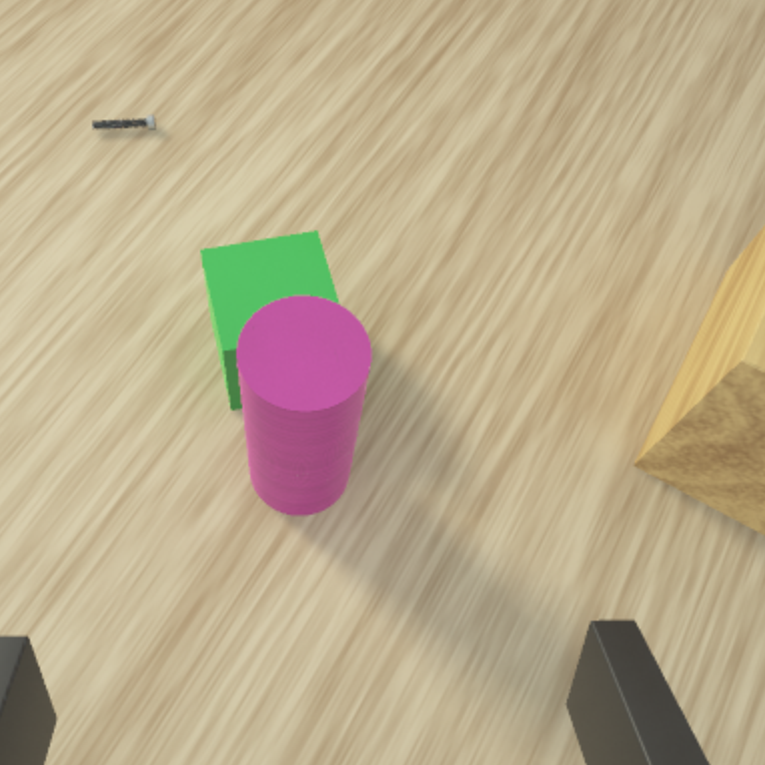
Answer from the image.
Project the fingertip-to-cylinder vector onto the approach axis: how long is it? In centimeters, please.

8.8 cm.

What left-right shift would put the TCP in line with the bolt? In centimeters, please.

7.6 cm to the left.

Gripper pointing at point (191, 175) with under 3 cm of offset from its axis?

No.

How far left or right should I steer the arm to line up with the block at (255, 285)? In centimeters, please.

1.6 cm to the left.

